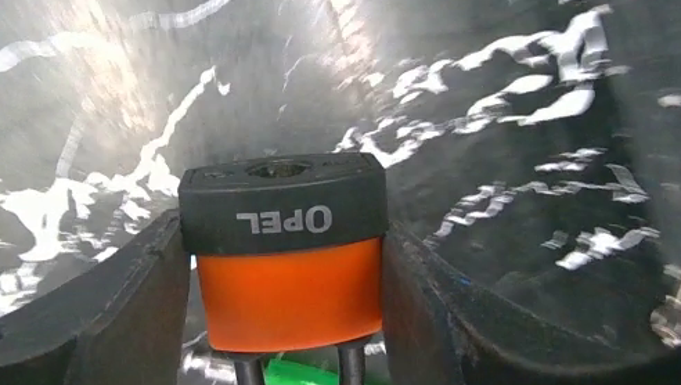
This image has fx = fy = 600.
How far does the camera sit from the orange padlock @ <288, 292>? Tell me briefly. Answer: From the lens, the orange padlock @ <288, 292> is about 13.0 cm away.
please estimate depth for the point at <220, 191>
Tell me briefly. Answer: Looking through the camera, the point at <220, 191> is about 12.5 cm away.
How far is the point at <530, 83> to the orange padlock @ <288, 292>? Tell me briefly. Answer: The distance of the point at <530, 83> from the orange padlock @ <288, 292> is about 17.3 cm.
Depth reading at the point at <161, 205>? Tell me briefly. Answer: The z-distance from the camera to the point at <161, 205> is 23.8 cm.
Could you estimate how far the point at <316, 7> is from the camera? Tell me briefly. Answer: In camera coordinates, the point at <316, 7> has a depth of 23.8 cm.
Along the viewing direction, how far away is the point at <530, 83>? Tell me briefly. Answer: The z-distance from the camera to the point at <530, 83> is 26.0 cm.
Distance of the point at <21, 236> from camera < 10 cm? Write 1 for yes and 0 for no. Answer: 0
